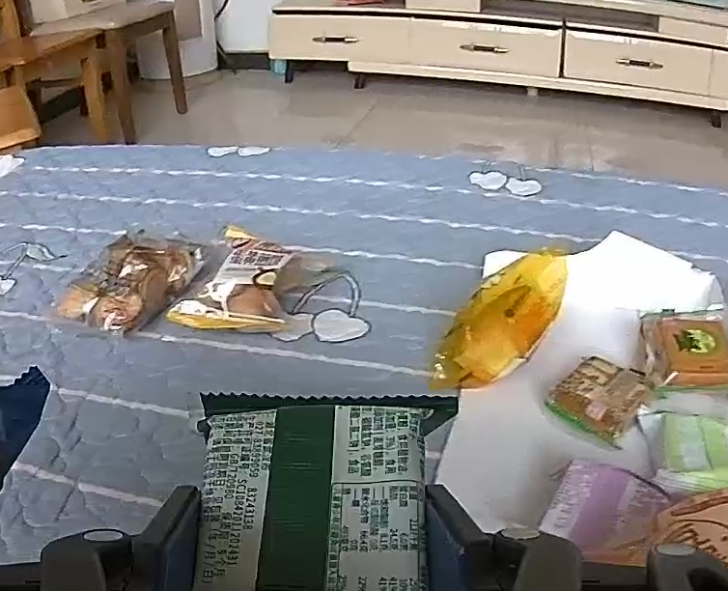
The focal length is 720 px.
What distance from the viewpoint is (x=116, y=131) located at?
2133 mm

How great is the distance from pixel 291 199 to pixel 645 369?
33.5 centimetres

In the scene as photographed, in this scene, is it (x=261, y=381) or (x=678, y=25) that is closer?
(x=261, y=381)

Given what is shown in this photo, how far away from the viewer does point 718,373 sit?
345mm

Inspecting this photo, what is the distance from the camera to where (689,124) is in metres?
2.453

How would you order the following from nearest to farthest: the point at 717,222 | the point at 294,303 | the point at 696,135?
the point at 294,303, the point at 717,222, the point at 696,135

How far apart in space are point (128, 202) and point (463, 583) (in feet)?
1.878

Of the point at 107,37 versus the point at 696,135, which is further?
the point at 696,135

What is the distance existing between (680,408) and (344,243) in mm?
274

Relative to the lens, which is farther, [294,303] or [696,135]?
[696,135]

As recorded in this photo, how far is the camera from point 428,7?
2536 millimetres

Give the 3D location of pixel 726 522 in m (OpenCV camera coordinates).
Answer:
(0.117, 0.070, 0.202)

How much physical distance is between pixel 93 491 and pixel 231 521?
23.1 cm

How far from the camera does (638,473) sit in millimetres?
319

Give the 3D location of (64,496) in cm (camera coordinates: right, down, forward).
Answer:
(-14.2, 9.4, 31.2)

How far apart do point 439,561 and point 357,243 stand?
431mm

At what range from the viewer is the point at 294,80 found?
2.830 meters

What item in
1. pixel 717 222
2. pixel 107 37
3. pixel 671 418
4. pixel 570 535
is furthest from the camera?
pixel 107 37

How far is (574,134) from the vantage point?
7.588ft

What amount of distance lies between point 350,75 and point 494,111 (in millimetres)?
694

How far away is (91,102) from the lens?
2.041 meters

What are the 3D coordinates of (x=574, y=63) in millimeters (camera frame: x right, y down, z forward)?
(765, -847, 2455)

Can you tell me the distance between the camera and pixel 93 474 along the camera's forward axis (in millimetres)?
325
